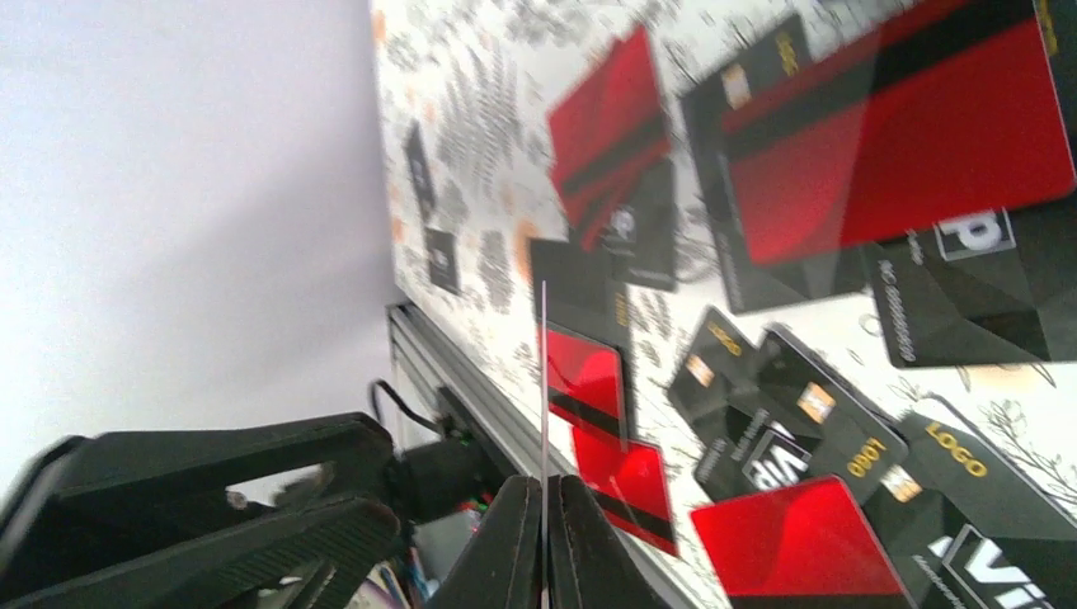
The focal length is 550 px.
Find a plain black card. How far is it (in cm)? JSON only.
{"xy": [438, 240], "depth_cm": 49.0}
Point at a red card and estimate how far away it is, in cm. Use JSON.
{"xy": [622, 475], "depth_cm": 28.2}
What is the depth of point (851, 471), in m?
0.167
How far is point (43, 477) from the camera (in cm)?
14.8
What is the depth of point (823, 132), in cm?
15.7
